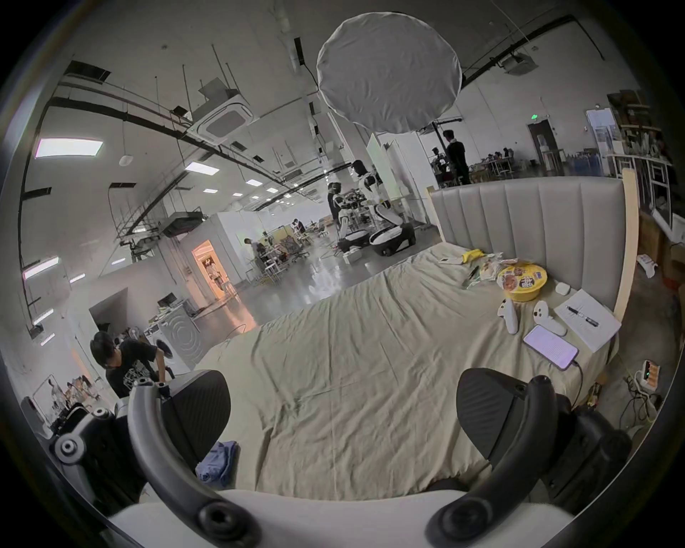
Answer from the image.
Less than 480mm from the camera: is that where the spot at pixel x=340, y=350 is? No.
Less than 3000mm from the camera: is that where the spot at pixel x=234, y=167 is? No.
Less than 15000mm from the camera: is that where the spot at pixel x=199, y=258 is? Yes.
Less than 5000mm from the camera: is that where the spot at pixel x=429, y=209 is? Yes.
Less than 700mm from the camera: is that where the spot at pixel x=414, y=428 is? Yes.
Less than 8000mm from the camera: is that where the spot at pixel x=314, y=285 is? Yes.
